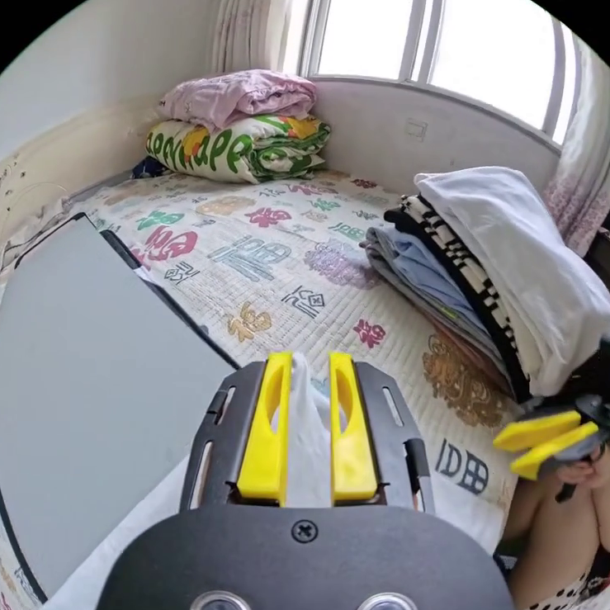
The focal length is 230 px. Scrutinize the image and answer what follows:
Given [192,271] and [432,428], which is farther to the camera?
[192,271]

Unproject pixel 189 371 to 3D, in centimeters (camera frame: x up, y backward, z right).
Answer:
(-9.2, -31.1, -17.3)

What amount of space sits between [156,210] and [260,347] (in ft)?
2.861

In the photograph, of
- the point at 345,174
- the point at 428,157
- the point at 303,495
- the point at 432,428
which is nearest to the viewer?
the point at 303,495

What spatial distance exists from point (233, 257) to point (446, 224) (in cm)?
48.2

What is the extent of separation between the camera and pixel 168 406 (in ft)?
0.876

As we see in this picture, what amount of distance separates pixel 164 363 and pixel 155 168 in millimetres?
1736

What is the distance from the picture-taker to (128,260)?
52.4cm

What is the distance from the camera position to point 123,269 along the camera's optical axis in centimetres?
48.6

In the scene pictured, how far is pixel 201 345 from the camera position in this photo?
0.345 meters

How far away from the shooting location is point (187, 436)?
0.793ft

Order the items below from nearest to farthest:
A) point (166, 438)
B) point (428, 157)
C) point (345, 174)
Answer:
point (166, 438), point (428, 157), point (345, 174)

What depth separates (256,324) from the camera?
40.6 cm

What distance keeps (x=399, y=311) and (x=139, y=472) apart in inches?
21.03

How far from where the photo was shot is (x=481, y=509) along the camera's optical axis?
0.186 meters

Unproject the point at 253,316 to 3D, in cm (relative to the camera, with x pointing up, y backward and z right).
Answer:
(-2.0, -42.1, -9.4)

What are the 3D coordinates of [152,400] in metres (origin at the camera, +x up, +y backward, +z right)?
(-0.126, -0.269, -0.220)

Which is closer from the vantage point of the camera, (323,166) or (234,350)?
(234,350)

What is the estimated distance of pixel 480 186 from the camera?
0.354 meters

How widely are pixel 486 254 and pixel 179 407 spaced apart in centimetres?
53.4

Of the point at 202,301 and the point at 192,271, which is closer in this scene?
the point at 202,301

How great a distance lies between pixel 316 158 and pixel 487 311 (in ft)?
4.333

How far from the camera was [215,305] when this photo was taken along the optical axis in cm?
43.1
